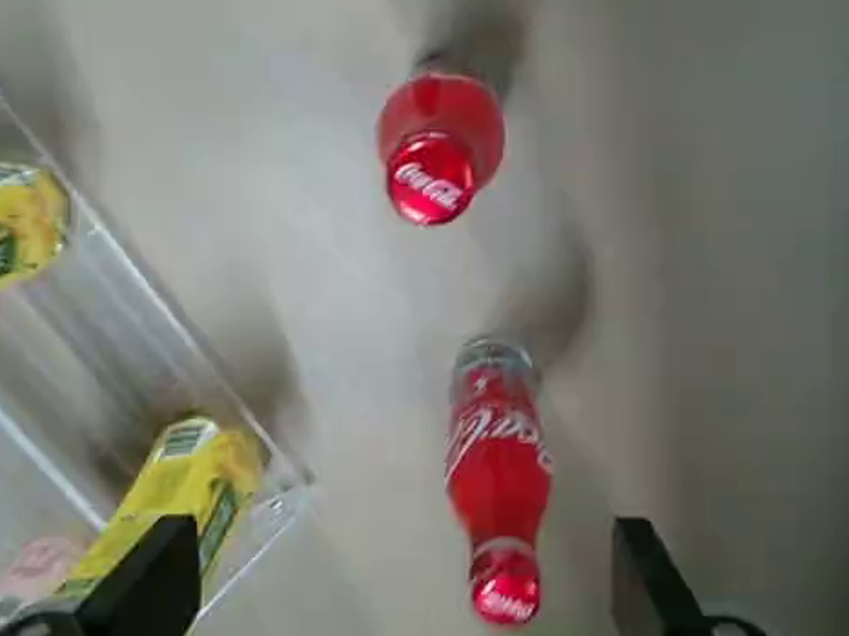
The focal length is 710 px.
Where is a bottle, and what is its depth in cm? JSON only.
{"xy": [500, 465], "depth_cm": 32.8}
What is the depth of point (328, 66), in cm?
38.0
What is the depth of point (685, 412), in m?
0.453
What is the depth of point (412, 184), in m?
0.213
